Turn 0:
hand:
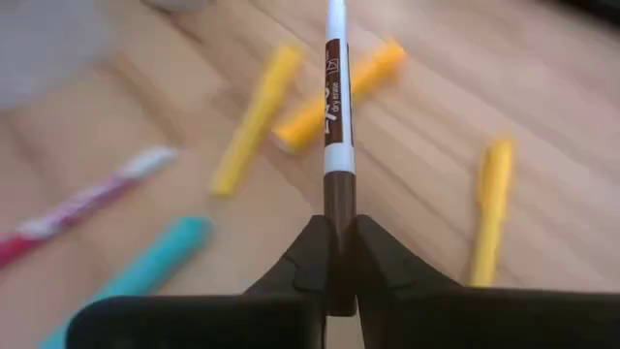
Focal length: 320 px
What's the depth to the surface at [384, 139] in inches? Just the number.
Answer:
8.4
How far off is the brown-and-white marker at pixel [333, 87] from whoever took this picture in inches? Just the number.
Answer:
4.8
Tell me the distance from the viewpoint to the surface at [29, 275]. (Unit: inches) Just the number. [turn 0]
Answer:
7.1
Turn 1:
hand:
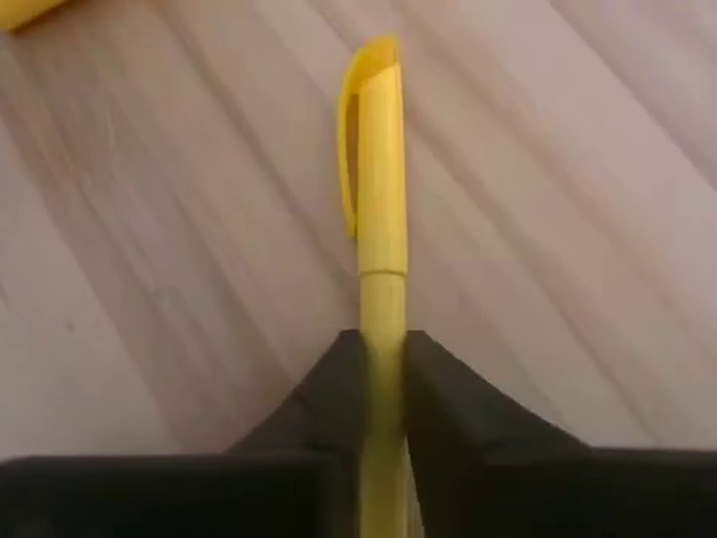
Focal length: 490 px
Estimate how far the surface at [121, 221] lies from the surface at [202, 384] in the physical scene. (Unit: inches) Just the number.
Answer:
1.3
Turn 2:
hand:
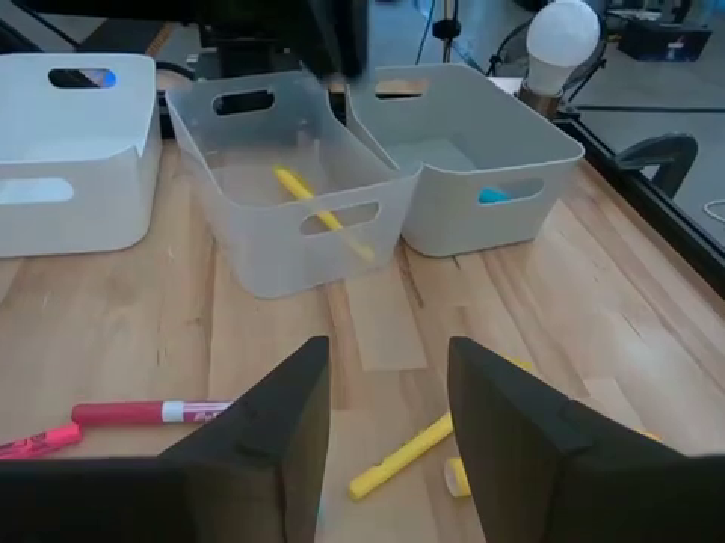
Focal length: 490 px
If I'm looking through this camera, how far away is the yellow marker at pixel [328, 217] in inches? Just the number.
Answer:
12.8
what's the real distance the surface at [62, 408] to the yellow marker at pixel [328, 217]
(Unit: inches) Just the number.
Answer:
7.5
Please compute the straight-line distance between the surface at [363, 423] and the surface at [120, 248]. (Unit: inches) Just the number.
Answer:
8.8
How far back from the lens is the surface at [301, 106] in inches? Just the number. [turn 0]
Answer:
9.1
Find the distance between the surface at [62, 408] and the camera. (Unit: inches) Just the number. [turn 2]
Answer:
10.3
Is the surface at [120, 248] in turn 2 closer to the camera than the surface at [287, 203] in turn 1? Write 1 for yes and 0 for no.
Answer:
0
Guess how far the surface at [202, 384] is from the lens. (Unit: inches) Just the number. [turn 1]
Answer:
3.3
